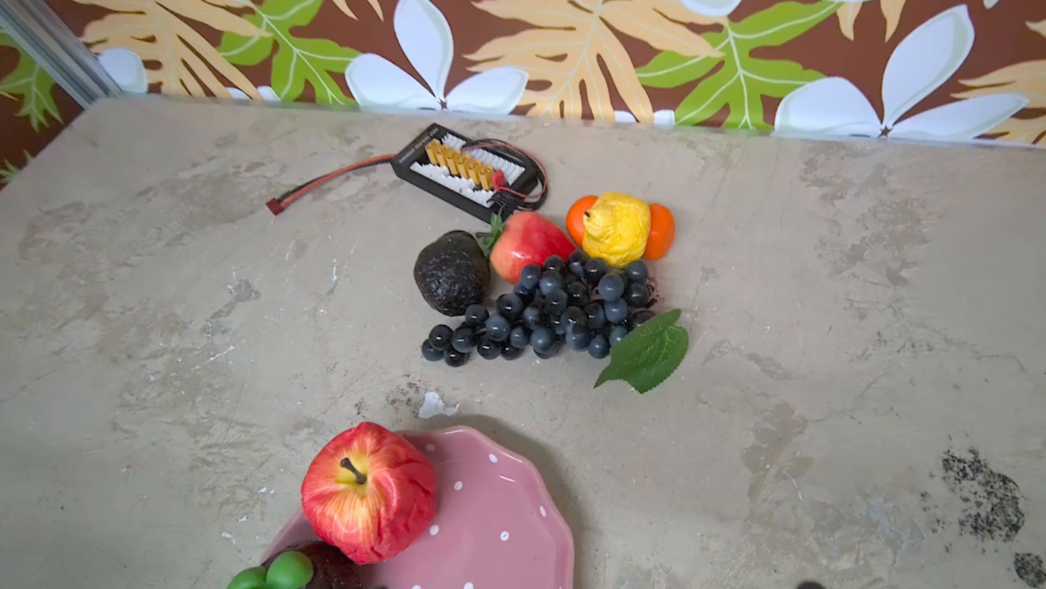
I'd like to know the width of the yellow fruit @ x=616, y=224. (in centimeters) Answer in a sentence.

It measures about 5.0 cm.

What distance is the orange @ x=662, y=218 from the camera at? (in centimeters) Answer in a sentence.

It's roughly 38.0 cm from the lens.

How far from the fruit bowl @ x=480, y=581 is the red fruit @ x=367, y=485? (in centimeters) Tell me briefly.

Looks like 9.2 cm.

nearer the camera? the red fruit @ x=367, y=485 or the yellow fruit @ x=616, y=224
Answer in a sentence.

The red fruit is closest.

